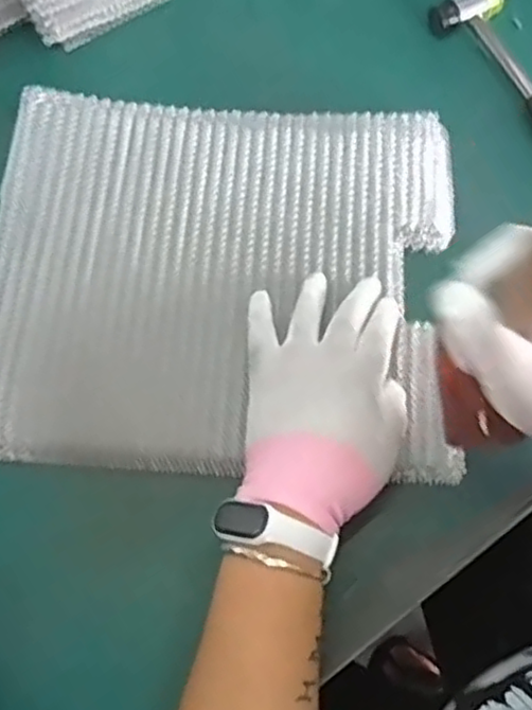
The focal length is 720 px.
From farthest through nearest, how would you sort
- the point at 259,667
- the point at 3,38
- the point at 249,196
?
1. the point at 3,38
2. the point at 249,196
3. the point at 259,667

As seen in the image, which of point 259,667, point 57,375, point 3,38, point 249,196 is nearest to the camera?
point 259,667

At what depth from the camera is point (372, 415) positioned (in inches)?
16.72

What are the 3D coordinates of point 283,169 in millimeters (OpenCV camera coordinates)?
(14, -138, 549)

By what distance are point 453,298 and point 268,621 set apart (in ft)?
0.647

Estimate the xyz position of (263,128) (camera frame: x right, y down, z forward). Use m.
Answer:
(-0.001, -0.171, 0.565)

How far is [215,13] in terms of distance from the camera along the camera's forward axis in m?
0.651

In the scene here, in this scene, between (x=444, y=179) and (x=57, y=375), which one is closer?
(x=57, y=375)

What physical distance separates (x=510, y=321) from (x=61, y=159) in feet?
1.184

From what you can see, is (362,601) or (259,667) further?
(362,601)

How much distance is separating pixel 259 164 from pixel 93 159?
12.1 centimetres

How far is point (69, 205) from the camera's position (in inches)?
20.96

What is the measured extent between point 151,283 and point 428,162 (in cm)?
22.9

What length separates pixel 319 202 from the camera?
53.6cm

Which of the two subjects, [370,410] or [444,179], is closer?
[370,410]

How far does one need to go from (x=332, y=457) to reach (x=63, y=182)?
288mm

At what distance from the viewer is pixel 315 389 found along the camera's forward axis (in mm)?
453

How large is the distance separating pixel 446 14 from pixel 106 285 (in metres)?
0.352

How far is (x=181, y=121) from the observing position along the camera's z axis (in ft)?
1.867

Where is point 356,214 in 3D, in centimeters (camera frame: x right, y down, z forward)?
(6.7, -10.2, 53.2)

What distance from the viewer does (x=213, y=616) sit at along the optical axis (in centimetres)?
39.5

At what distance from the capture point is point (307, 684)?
1.234 feet

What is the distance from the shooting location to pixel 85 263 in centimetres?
51.6
